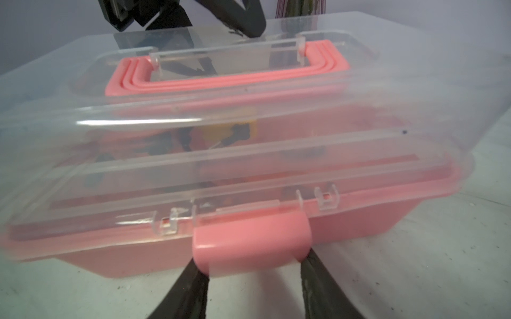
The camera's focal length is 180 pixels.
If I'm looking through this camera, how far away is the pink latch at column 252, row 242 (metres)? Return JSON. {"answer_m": 0.074}
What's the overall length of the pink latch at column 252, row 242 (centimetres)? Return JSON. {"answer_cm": 5.0}
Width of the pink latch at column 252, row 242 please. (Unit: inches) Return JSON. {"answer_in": 0.9}
